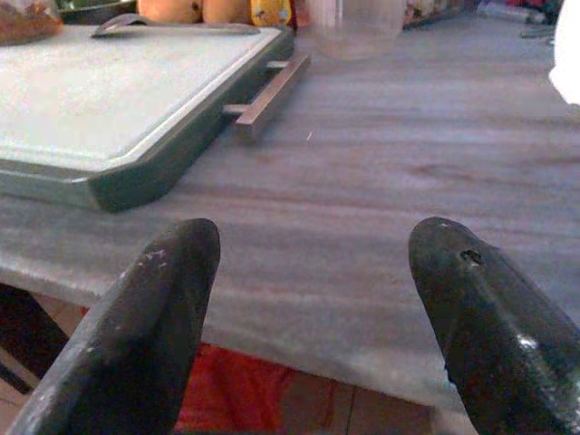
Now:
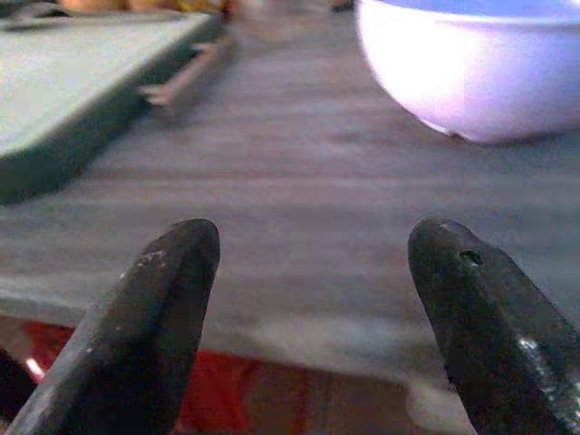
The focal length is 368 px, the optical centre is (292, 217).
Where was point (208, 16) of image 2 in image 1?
[282, 32]
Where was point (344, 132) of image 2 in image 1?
[420, 164]
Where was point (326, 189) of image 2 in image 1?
[406, 223]
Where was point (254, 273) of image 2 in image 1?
[341, 301]
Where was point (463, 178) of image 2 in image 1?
[542, 223]
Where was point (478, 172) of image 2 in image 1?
[558, 219]
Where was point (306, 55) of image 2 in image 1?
[377, 77]
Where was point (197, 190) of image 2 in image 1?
[282, 213]
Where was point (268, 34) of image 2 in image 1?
[339, 53]
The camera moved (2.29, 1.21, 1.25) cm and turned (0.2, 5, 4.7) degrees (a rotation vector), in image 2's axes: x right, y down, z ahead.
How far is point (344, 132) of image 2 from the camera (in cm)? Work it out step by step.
In image 1: (420, 164)
Lens distortion: small
Corrected for the turn = (420, 164) rotated by (-0.2, -5, -4.7) degrees = (380, 158)
Parallax in x = 380 - 344 = 36 px
Pixels from centre = 380 - 292 = 88 px
Depth = (focal length · move right - pixels from centre · move ahead) / parallax = (368 · 2.29 - 88 · 1.25) / 36 = (842.72 - 110) / 36 = 732.72 / 36 = 20.4 cm
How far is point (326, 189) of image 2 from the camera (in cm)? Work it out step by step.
In image 1: (406, 223)
Lens distortion: small
Corrected for the turn = (406, 223) rotated by (-0.2, -5, -4.7) degrees = (372, 216)
Parallax in x = 372 - 326 = 46 px
Pixels from centre = 372 - 292 = 80 px
Depth = (focal length · move right - pixels from centre · move ahead) / parallax = (368 · 2.29 - 80 · 1.25) / 46 = (842.72 - 100) / 46 = 742.72 / 46 = 16.1 cm
